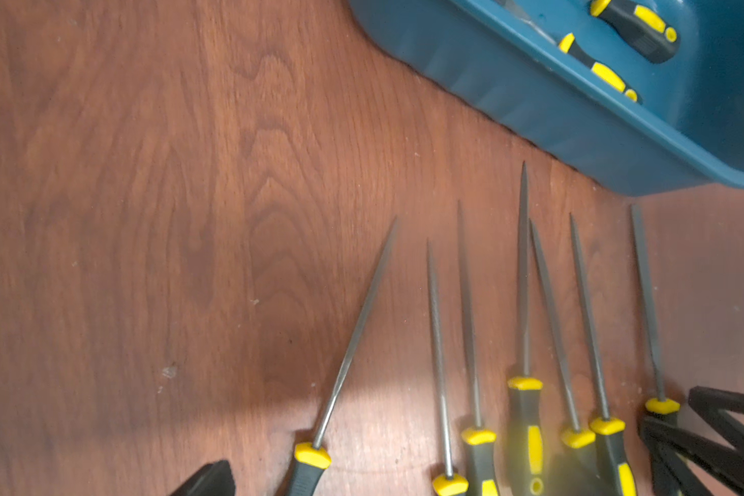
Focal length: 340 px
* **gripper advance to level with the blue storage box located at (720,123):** 156mm
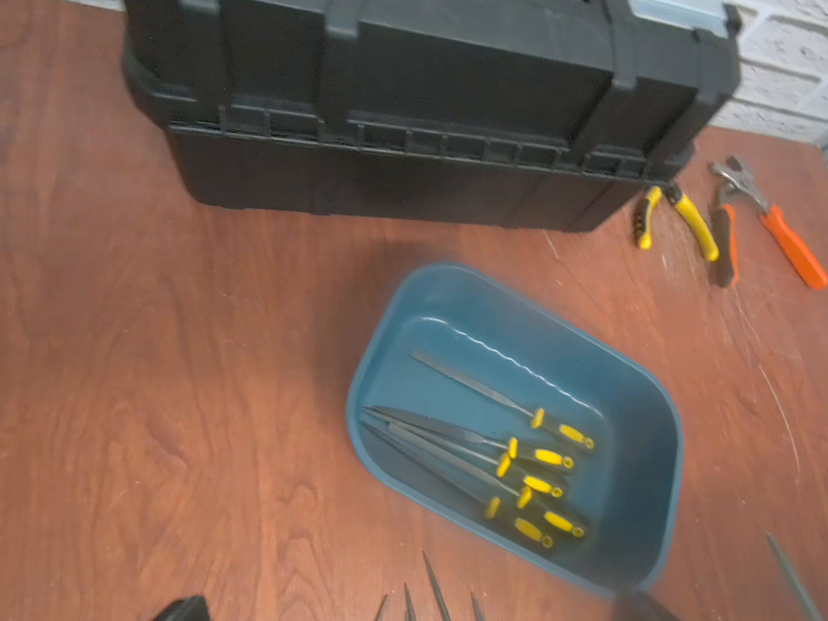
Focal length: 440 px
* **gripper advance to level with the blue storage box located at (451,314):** 287mm
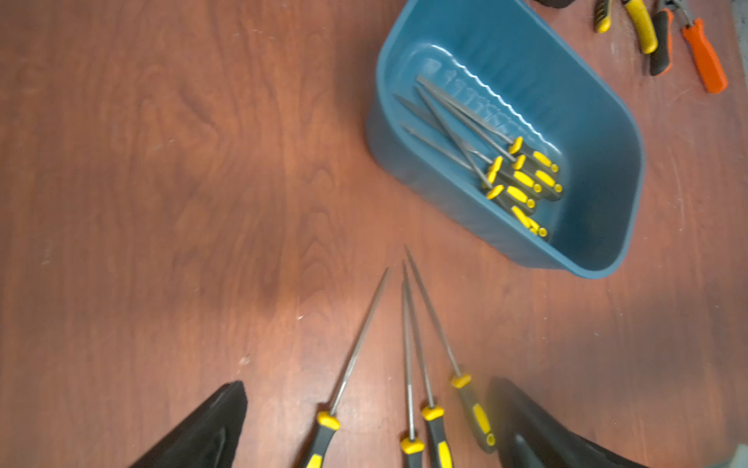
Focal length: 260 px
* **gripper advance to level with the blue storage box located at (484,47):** 232mm
